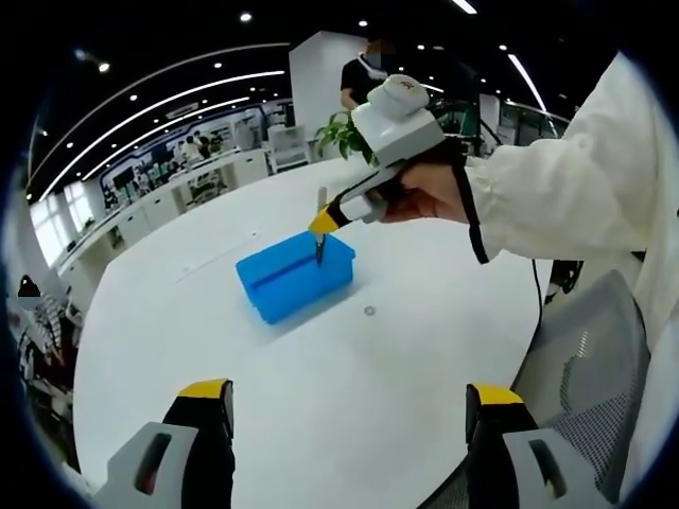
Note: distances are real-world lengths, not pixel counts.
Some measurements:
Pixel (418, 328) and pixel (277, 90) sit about 550 centimetres from each other.
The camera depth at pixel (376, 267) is 39 centimetres.
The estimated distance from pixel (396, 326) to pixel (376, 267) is 13 centimetres.
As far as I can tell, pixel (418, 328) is 29 centimetres from the camera.
